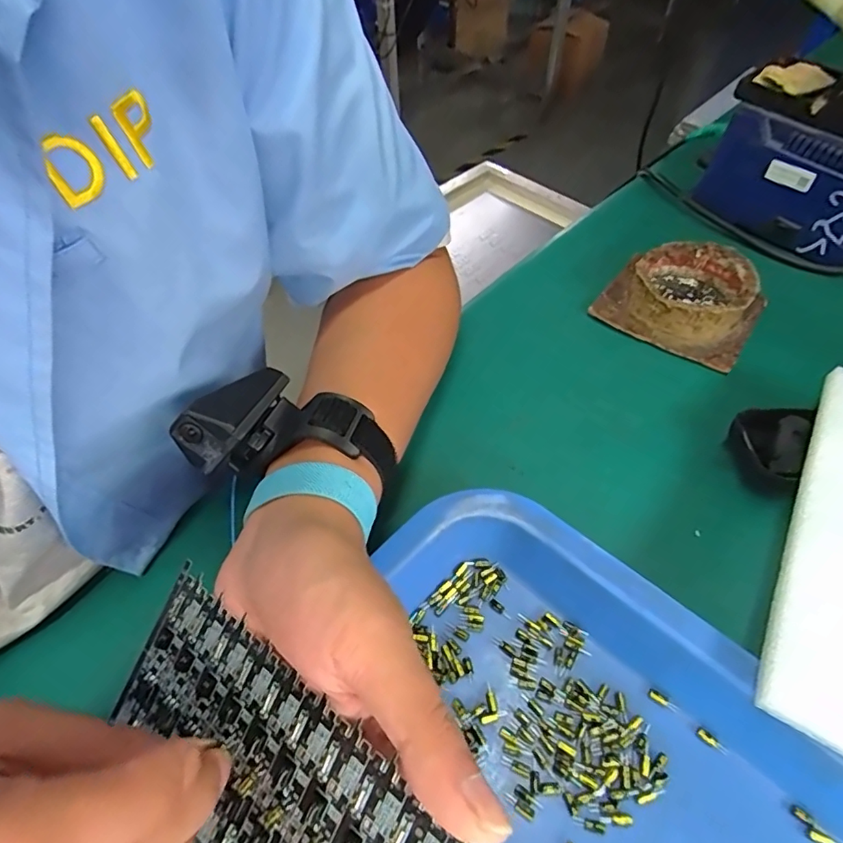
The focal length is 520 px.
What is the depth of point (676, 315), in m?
0.376
